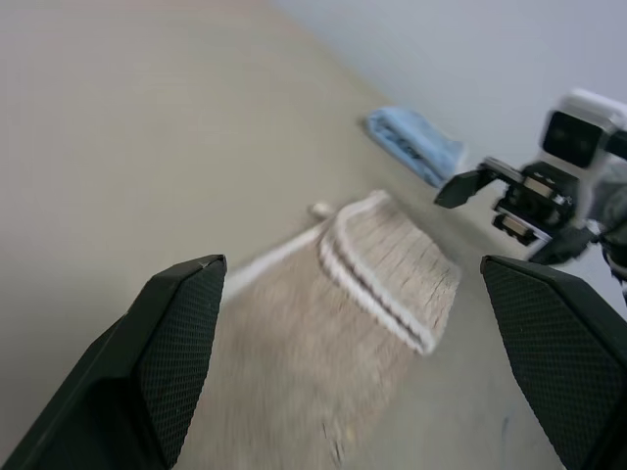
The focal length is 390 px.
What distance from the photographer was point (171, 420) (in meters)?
0.068

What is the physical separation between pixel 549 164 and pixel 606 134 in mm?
46

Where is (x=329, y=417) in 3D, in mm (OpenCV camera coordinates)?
(8, 93, 196)

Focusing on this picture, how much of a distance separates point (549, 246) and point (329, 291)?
167mm

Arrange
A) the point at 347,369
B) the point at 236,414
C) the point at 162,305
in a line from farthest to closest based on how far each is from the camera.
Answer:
the point at 347,369, the point at 236,414, the point at 162,305

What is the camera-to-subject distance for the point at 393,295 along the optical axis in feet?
0.976

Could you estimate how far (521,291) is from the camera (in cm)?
8.5

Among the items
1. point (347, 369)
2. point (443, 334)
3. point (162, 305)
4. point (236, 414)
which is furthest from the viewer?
point (443, 334)

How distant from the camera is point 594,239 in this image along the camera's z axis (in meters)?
0.284

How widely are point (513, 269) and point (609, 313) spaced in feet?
0.077

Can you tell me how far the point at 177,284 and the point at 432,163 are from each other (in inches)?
20.88

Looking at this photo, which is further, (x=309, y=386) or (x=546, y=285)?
(x=309, y=386)

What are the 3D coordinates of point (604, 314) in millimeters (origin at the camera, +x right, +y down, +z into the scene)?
(52, 14, 67)

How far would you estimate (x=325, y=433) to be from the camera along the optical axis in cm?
18.9

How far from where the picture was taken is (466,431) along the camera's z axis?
250 millimetres

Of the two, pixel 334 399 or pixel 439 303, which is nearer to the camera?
pixel 334 399

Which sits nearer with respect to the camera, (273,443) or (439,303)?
(273,443)

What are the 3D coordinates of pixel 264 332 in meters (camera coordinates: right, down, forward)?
(-0.025, 0.049, 0.199)

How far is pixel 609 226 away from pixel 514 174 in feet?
0.443

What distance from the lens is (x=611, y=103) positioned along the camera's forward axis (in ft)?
0.848

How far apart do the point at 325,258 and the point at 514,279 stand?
0.625 feet

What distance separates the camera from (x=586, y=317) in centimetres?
6.6

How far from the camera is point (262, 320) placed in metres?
0.203
